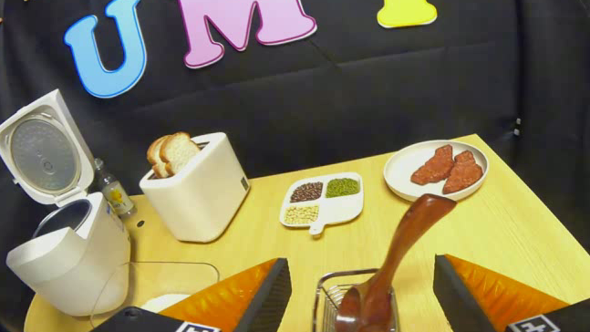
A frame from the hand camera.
Let me know the depth of the wooden spoon at (391, 265). Roughly is fine.
=> 228 mm
Check: the spot at (205, 146) nearer than 300 mm to camera? (yes/no)
=> no
Where along the depth axis is the spot at (564, 3), counting from the camera? Roughly is fine.
=> 367 mm
